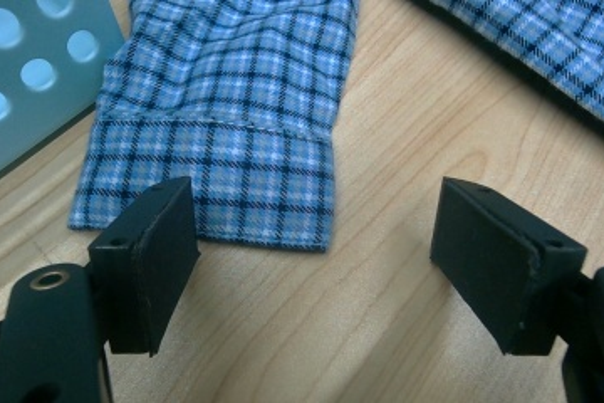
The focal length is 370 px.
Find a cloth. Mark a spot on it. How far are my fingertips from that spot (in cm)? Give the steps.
Where the fingertips would meet: pixel (316, 225), depth ~ 11.4 cm
Cloth: pixel (218, 96), depth ~ 11.4 cm
Ahead = object depth - fingertip depth = 11.4 - 11.4 = 0.0 cm
Right of the fingertips ~ -3.0 cm
Down from the fingertips ~ -4.0 cm
Straight-line distance = sqrt(ahead**2 + right**2 + down**2) = sqrt(0.0**2 + (-3.0)**2 + (-4.0)**2) = 5.0 cm
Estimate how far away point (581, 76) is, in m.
0.122
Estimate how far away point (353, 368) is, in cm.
9.2
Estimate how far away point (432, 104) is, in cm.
12.8
